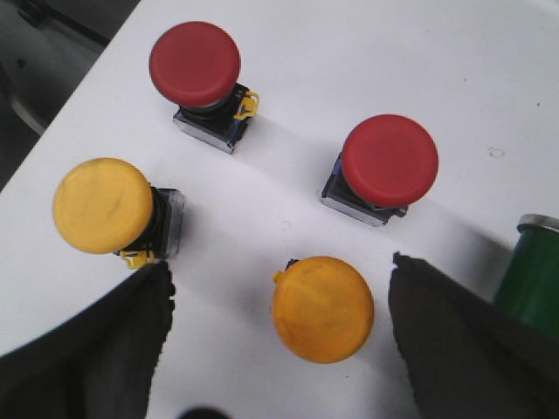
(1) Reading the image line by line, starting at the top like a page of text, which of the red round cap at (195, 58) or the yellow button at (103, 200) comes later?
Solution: the yellow button
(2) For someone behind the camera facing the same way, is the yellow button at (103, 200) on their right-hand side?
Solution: no
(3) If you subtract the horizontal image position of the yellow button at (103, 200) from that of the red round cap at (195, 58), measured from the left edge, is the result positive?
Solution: yes
